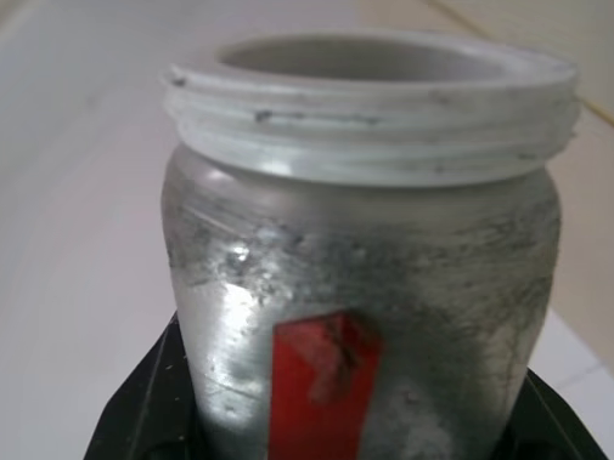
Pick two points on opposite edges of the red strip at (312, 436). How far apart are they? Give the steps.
Physical size ≈ 1.0 cm
Opposite edges: (271, 434), (359, 439)
Size in the image = √((359 − 271)² + (439 − 434)²) = 88 px
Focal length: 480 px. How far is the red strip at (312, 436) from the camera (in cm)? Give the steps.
Depth = focal length × physical size ÷ size in the image = 480 × 1.0 ÷ 88 = 5.5 cm
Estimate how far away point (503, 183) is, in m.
0.056
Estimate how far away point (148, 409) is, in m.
0.062
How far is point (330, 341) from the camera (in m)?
0.054
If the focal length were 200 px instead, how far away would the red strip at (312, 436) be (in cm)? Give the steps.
Depth = focal length × physical size ÷ size in the image = 200 × 1.0 ÷ 88 = 2.3 cm
